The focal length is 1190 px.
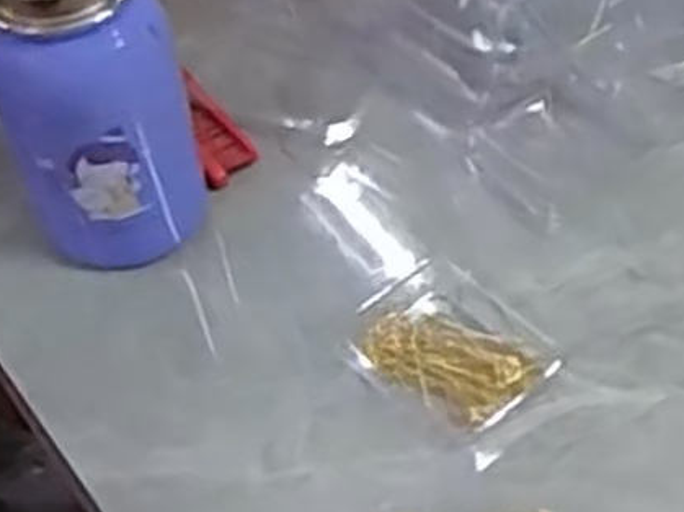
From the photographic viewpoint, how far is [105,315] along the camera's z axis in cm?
54.1

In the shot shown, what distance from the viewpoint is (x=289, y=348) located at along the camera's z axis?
521 mm

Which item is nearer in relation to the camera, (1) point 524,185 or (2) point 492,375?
(2) point 492,375

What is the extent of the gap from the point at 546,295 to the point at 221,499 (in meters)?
0.169

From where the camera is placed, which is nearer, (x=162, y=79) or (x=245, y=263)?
(x=162, y=79)

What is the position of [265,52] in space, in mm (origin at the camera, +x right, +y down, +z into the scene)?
(-40, -108, 639)

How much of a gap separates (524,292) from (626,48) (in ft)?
0.509

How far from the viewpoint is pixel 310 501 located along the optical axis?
46.9 centimetres

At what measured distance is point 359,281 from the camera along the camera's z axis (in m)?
0.541

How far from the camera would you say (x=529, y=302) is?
1.728 feet

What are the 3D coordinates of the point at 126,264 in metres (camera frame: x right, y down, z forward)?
(-0.097, 0.004, 0.554)

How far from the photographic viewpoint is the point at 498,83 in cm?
59.0

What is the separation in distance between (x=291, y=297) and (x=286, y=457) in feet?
0.279

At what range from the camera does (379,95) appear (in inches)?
23.81

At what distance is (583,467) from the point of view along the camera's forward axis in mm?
465

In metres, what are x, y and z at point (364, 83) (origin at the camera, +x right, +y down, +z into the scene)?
(0.012, -0.088, 0.612)

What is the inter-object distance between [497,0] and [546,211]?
119mm

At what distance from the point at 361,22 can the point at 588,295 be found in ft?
0.652

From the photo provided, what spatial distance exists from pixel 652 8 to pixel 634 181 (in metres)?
0.099

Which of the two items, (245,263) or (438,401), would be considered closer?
(438,401)

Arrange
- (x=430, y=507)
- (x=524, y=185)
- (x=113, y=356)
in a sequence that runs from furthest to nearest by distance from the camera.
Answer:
(x=524, y=185) → (x=113, y=356) → (x=430, y=507)

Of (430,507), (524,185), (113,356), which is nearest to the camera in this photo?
(430,507)

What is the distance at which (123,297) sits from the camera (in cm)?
54.8
